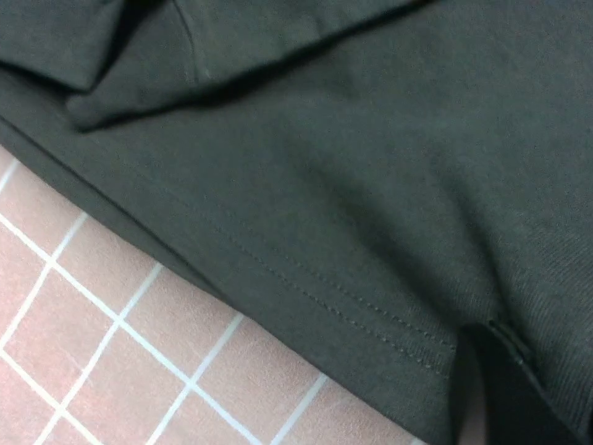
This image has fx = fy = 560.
Measured from the camera, the spot at (563, 387) is 0.096 metres away.
The range from the camera to the spot at (244, 96) is 0.198 metres.
Comparing the spot at (32, 38) and the spot at (492, 351), the smaller distance from the camera belongs to the spot at (492, 351).
The spot at (118, 269) appears at a camera distance of 0.231 metres.
Measured from the camera, the closer of the spot at (331, 110) and the spot at (29, 329) is the spot at (331, 110).
